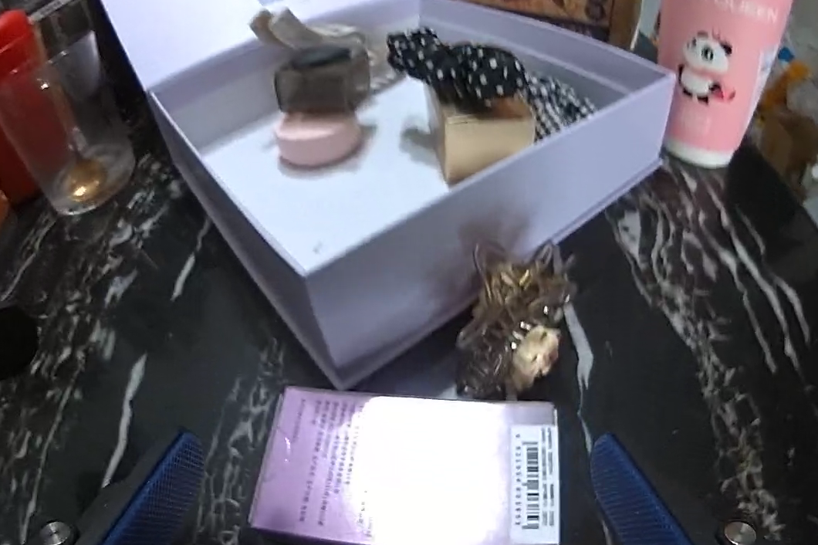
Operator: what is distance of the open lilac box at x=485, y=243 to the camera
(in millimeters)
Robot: 173 millimeters.
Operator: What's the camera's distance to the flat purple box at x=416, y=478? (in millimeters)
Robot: 131 millimeters.
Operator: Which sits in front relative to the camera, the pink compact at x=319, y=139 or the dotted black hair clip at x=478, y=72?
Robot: The dotted black hair clip.
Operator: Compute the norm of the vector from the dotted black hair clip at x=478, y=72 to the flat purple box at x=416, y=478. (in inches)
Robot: 6.5 inches.
